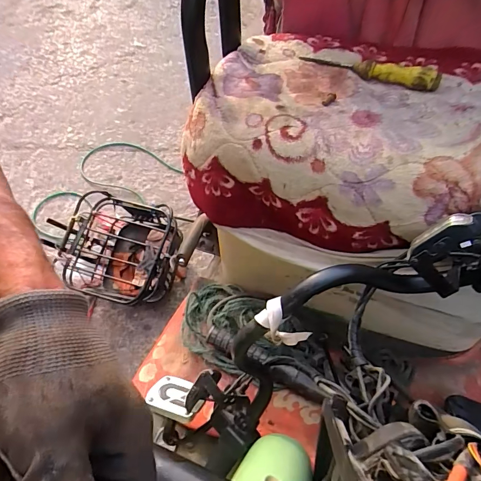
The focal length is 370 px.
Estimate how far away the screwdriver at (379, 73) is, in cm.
55.8
